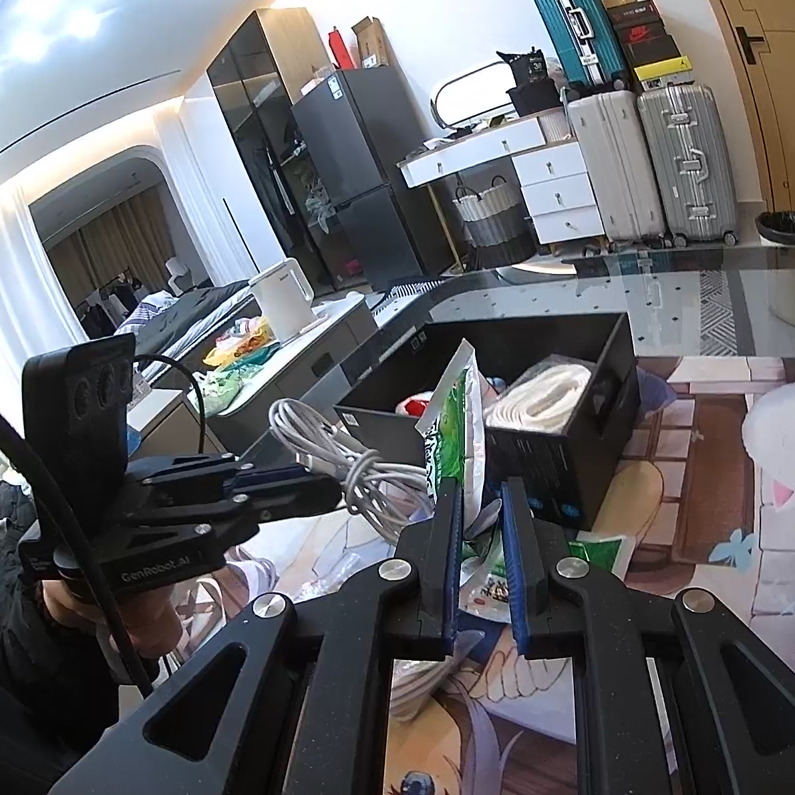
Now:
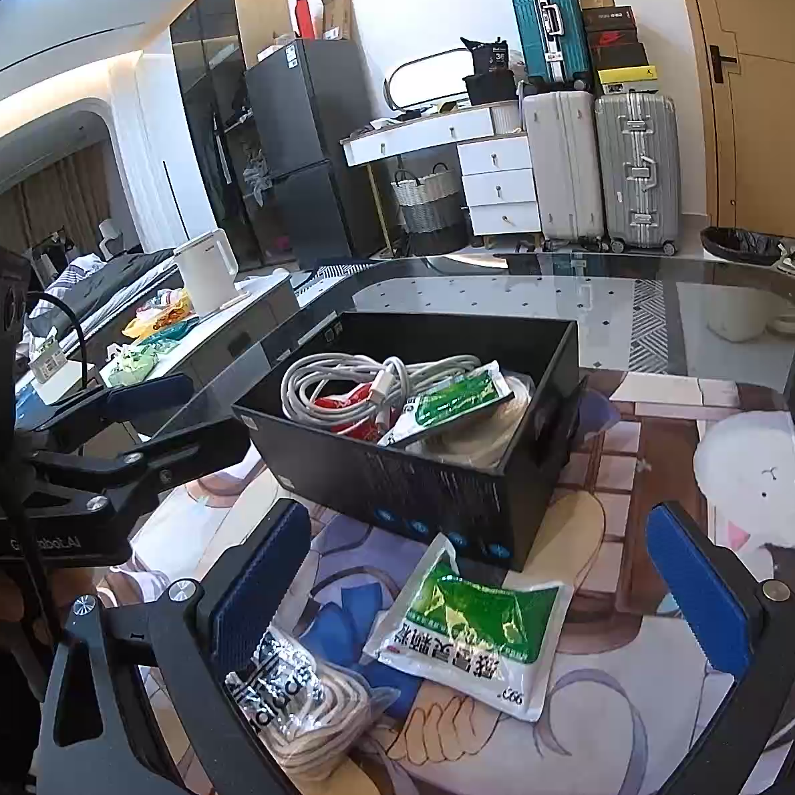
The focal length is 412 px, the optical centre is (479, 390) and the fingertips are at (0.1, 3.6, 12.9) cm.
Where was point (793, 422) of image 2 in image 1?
out of view
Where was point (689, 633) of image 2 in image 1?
[738, 578]
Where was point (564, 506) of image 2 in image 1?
[627, 475]
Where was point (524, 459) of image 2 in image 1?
[587, 429]
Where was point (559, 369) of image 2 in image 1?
[613, 353]
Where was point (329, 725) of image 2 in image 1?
[419, 665]
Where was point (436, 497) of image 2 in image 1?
[515, 464]
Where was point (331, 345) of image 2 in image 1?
[415, 354]
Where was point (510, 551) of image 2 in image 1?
[580, 511]
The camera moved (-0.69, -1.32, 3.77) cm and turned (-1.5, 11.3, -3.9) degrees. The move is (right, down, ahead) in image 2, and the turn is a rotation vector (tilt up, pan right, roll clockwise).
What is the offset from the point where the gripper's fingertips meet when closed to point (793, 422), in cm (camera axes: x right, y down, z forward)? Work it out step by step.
Same point in image 1: out of view, so can't triangulate
Estimated depth ≈ 22.5 cm
Right of the camera ≈ 21.9 cm
Down from the camera ≈ 2.3 cm
From the fingertips = (right, down, depth) - fingertips = (21.9, 2.3, 22.5) - (0.1, 3.6, 12.9) = (21.8, -1.3, 9.6) cm
Between the fingers? no
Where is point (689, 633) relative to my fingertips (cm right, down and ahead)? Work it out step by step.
Same point in image 1: (738, 578)
Lens distortion: too large to triangulate
Estimated depth ≈ 14.1 cm
Right of the camera ≈ 9.3 cm
Down from the camera ≈ 10.8 cm
From the fingertips = (right, down, depth) - fingertips = (9.3, 10.8, 14.1) - (0.1, 3.6, 12.9) = (9.2, 7.2, 1.2) cm
Between the fingers? no
